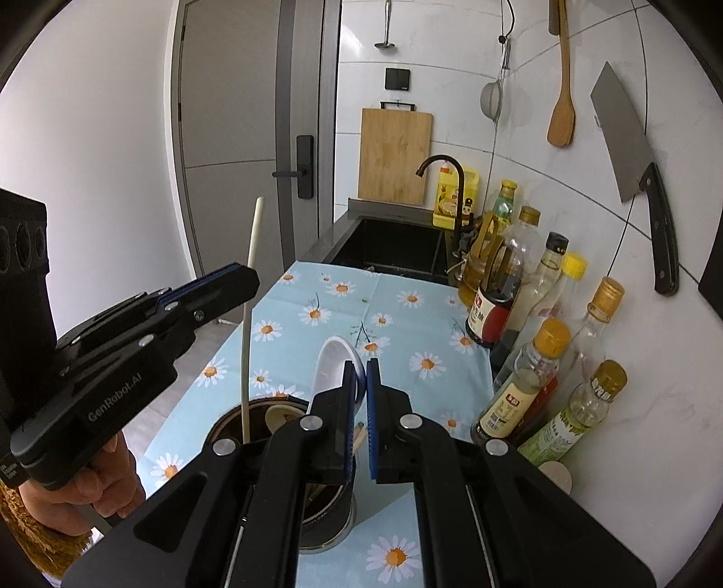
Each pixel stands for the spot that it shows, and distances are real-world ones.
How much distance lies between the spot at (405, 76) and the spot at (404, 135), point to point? 9.3 inches.
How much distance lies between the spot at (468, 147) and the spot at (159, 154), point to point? 58.5 inches.
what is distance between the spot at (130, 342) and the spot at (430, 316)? 20.3 inches.
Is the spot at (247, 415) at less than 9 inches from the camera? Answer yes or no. Yes.
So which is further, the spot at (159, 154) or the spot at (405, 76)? The spot at (159, 154).
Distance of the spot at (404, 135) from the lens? 33.7 inches.
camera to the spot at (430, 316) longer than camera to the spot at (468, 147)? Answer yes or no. No.
